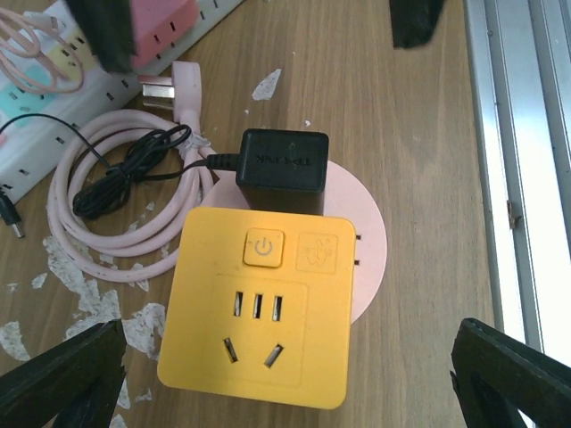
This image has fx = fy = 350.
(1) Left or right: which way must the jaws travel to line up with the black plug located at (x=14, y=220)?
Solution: left
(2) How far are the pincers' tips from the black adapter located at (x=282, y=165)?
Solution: 68 mm
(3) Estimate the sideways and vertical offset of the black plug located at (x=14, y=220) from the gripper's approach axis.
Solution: 172 mm left; 24 mm down
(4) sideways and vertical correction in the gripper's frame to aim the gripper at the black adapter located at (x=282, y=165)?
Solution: 1 mm left; 32 mm up
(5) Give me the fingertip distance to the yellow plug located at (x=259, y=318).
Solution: 17 mm
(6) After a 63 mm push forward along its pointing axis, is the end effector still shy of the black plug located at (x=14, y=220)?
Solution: yes
